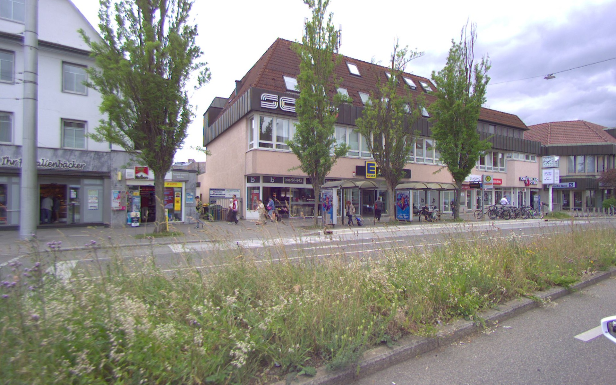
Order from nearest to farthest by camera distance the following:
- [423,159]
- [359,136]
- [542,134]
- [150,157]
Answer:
[150,157], [359,136], [423,159], [542,134]

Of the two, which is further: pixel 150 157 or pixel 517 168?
pixel 517 168

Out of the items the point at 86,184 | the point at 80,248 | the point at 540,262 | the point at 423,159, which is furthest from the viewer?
the point at 423,159

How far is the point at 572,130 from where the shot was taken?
138ft

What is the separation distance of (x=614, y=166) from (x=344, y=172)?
31.1 metres

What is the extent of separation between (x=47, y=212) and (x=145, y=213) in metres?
4.81

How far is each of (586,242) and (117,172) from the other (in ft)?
62.5

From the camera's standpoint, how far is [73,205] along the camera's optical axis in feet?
57.7

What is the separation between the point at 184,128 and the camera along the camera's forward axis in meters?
14.6

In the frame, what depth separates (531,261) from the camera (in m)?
5.10

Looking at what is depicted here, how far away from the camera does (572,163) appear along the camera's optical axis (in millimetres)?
40573

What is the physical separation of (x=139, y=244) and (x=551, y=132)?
5031 centimetres

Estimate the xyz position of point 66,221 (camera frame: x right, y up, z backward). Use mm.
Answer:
(-13098, -1400, -16968)

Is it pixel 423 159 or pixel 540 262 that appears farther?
pixel 423 159

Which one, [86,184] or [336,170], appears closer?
[86,184]

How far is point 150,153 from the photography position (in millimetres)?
13867

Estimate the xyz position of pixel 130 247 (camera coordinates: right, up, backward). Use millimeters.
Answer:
(-6001, -1676, -10545)

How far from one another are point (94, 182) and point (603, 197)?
4683 centimetres

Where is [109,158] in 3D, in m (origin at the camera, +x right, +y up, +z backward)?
(-11.28, 1.93, -17.73)

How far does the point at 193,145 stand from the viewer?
16.0 meters

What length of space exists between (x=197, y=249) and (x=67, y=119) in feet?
50.5

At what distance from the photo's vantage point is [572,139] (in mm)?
40815

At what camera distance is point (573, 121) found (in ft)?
141
